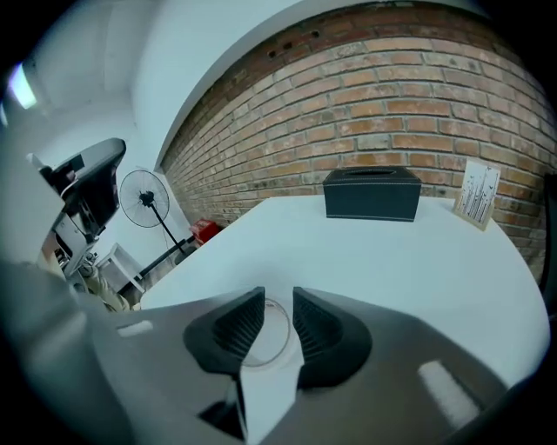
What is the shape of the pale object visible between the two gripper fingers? Round, like a circle
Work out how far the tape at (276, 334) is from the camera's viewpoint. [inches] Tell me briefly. Looks like 5.4 inches.
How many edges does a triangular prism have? A triangular prism has nine edges.
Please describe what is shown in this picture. A gripper with two black fingers is positioned over a white table that holds a dark box and a small upright card, with a brick wall and a standing fan in the background.
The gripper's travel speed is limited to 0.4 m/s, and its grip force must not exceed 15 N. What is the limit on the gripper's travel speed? 0.4 m/s
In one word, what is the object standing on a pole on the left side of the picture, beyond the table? Fan
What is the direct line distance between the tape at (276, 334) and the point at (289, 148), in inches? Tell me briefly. Roughly 25.4 inches in a straight line.
